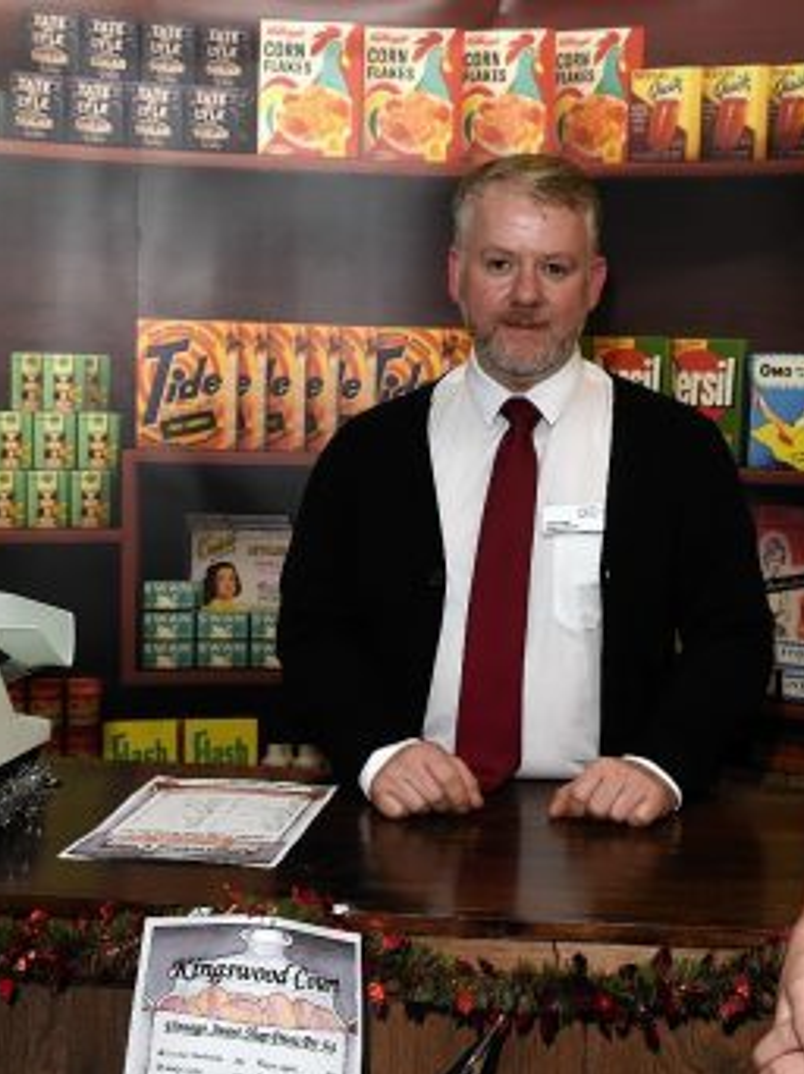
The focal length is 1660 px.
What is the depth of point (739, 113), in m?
3.371
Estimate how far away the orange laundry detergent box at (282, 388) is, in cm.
356.1
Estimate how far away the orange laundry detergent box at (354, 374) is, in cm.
354.9
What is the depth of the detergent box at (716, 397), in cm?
346.9
